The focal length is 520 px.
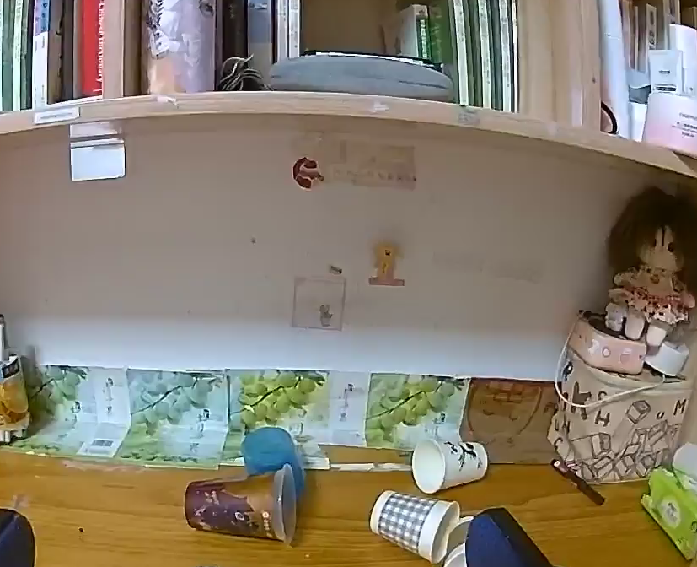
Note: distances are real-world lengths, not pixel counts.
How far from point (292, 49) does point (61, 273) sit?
455 mm

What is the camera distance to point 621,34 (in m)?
0.428

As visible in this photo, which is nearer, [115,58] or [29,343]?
[115,58]

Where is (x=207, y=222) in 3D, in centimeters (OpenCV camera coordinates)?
(-18.5, -8.5, 67.5)

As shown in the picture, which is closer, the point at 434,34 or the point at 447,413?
the point at 434,34

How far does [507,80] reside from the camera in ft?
1.701

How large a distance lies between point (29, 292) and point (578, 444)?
33.25 inches

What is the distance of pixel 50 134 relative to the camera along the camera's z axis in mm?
618

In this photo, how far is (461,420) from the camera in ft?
2.551

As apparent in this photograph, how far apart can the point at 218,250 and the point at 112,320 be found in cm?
18.9

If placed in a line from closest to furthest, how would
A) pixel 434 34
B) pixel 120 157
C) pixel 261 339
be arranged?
1. pixel 434 34
2. pixel 120 157
3. pixel 261 339

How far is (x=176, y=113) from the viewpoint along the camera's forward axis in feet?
1.198

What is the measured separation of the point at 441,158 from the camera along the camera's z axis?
2.253ft

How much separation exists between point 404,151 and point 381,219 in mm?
98

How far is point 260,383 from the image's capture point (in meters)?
0.735

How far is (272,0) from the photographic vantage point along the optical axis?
0.479 meters

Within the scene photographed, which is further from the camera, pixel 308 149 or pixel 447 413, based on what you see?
pixel 447 413

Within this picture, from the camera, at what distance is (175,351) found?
710 mm

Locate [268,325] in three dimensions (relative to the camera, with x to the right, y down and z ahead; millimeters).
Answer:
(-112, 58, 717)

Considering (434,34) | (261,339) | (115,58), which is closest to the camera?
(115,58)

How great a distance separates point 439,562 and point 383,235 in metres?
0.417

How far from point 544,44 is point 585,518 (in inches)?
22.13

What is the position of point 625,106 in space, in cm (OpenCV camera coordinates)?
(28.4, -18.3, 44.8)
